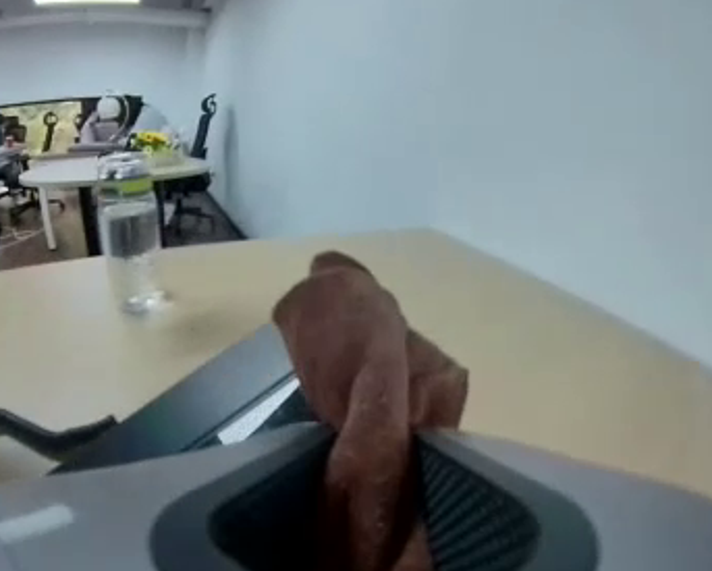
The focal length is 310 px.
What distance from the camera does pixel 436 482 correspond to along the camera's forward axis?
0.08m

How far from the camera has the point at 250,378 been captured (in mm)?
162

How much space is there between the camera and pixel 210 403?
0.504ft

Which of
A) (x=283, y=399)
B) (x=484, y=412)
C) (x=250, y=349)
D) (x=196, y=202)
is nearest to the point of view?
(x=283, y=399)

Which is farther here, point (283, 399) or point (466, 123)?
point (466, 123)

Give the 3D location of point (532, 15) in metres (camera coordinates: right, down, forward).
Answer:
(0.370, -0.577, 0.484)

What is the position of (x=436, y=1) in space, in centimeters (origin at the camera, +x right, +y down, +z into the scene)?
(21.4, -78.3, 66.6)

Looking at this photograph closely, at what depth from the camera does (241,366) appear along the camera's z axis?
0.555 feet

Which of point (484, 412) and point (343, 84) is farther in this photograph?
point (343, 84)

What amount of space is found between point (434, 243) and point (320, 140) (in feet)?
2.76

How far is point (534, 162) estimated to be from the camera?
0.57 meters

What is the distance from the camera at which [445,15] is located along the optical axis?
2.165 feet

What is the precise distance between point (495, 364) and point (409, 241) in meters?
0.41

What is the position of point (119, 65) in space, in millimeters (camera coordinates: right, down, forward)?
(-3255, -2964, 3172)

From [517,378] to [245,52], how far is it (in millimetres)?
2715

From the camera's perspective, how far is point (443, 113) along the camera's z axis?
2.435 ft

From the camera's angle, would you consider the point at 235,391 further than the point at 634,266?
No

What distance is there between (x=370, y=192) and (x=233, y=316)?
80.5cm

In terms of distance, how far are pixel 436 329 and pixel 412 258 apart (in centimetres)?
24.0

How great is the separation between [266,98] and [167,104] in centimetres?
323.0

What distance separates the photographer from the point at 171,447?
0.14 m

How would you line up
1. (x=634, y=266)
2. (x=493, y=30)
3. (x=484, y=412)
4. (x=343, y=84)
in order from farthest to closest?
(x=343, y=84) > (x=493, y=30) > (x=634, y=266) > (x=484, y=412)

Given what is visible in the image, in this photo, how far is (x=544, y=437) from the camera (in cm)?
23.8
